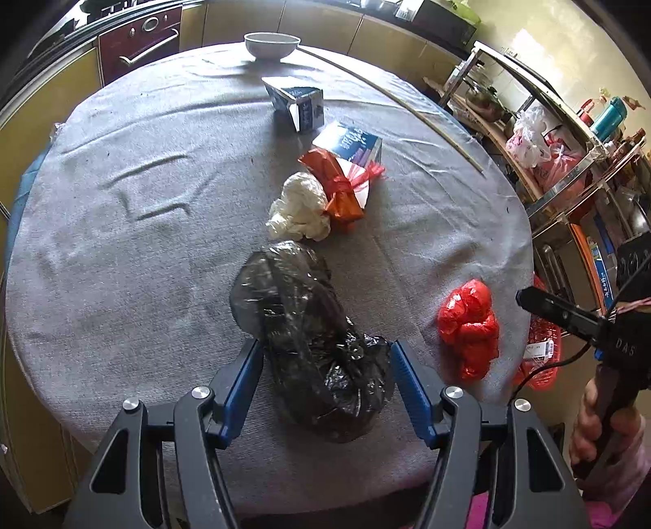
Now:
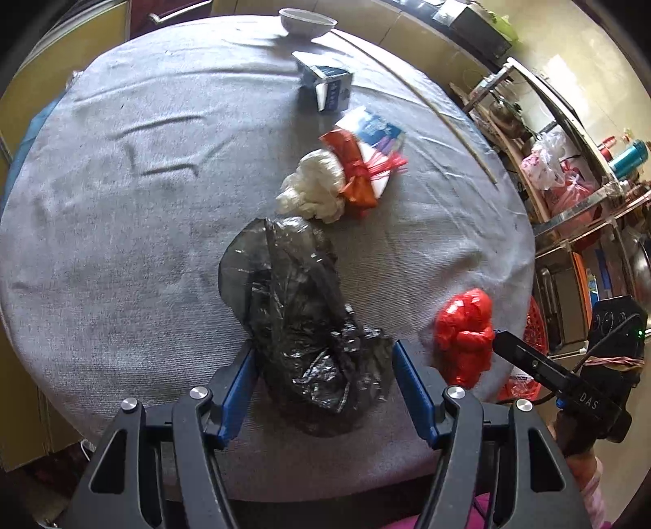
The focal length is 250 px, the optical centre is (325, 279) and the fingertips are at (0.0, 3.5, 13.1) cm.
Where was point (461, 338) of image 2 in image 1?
[464, 331]
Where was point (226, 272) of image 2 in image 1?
[237, 304]
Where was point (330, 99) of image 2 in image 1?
[304, 118]
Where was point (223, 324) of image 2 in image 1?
[232, 350]
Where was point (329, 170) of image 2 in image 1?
[311, 190]
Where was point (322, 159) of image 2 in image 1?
[303, 181]
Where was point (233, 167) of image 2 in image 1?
[222, 201]
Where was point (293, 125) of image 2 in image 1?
[273, 150]
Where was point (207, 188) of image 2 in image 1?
[200, 224]
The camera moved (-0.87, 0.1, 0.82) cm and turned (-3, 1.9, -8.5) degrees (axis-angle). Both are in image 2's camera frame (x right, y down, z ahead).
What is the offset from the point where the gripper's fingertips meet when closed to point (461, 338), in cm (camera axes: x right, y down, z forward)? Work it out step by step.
Same point in image 1: (464, 331)
Lens distortion: too large to triangulate
Depth by eye ≈ 17.2 cm
Right of the camera ≈ 10.7 cm
Down from the camera ≈ 4.6 cm
Offset = (right, down, depth) - fingertips = (10.7, 4.6, 17.2) - (0.0, 3.5, 13.1) = (10.7, 1.1, 4.1) cm
Between the fingers? no
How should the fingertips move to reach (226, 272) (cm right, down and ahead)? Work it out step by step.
Same point in image 1: (237, 304)
Lens distortion: small
With the camera's turn undone = (237, 304) rotated by (3, -1.9, 8.5) degrees = (226, 277)
Shift in y = 277 - 272 = 5 px, too small to triangulate
Depth by eye ≈ 11.3 cm
Right of the camera ≈ -4.7 cm
Down from the camera ≈ -0.3 cm
Offset = (right, down, depth) - fingertips = (-4.7, -0.3, 11.3) - (0.0, 3.5, 13.1) = (-4.7, -3.8, -1.8) cm
Between the fingers? no
